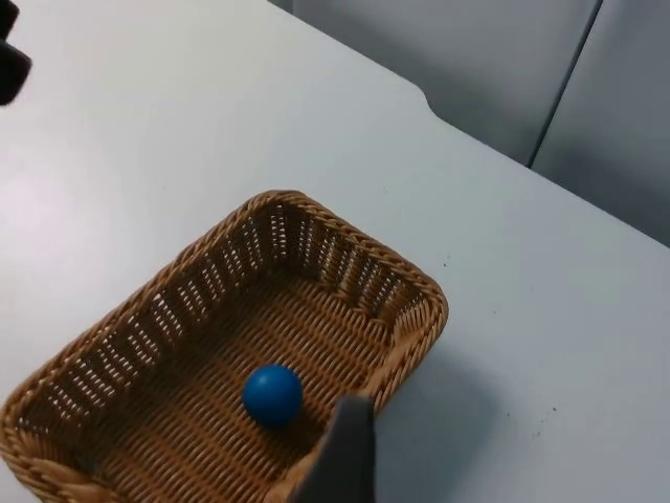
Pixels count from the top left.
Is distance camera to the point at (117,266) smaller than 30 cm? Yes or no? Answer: no
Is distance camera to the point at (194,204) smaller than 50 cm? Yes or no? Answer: no
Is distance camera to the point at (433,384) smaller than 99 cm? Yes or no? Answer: yes
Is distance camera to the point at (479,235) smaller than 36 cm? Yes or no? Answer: no
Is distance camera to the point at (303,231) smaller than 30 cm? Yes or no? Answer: no
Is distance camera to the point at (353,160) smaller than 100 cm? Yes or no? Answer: yes
